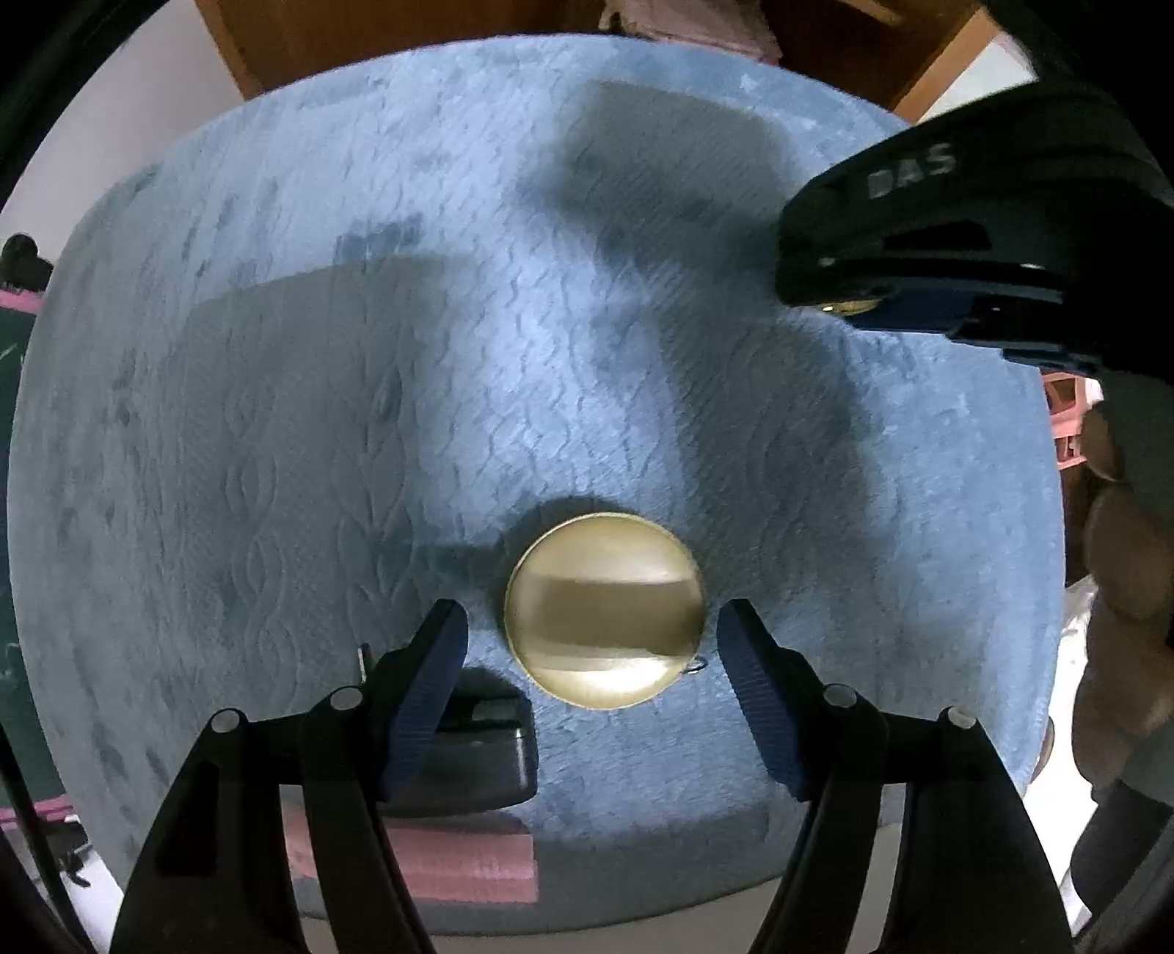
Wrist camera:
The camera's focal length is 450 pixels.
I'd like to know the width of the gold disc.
5.4 cm
